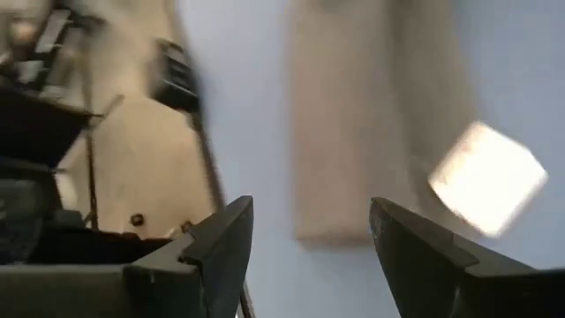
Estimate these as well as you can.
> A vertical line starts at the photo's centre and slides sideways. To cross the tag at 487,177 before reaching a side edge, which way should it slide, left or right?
Right.
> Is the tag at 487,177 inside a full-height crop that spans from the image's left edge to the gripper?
No.
